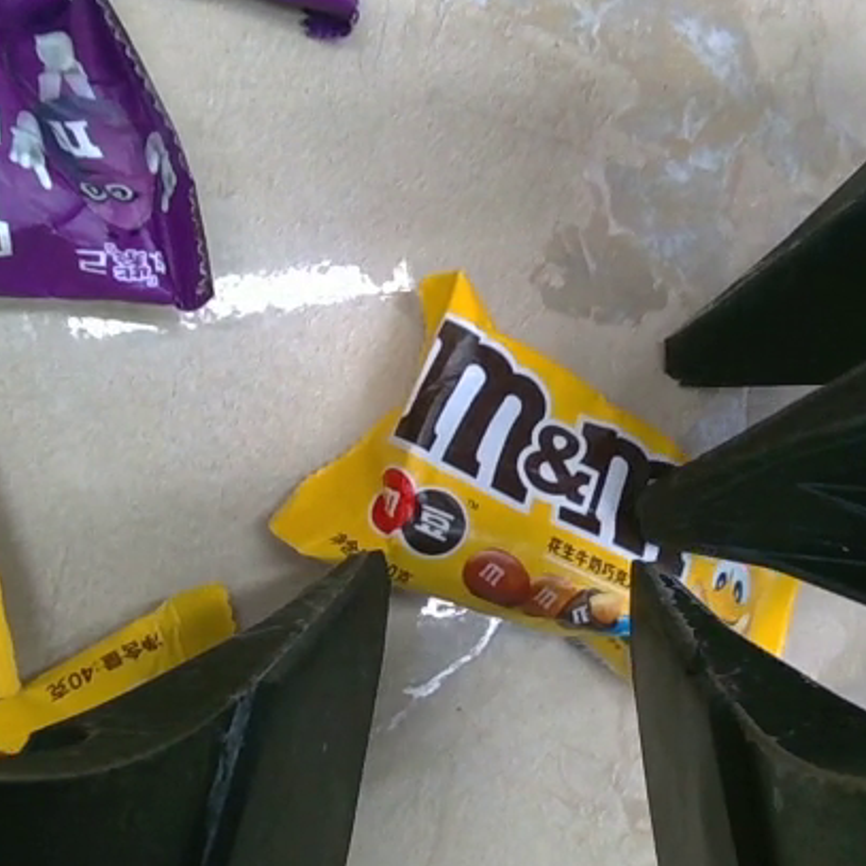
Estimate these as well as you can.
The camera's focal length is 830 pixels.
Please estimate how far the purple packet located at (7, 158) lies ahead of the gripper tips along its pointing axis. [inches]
Roughly 1.4 in

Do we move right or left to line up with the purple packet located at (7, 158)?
Left

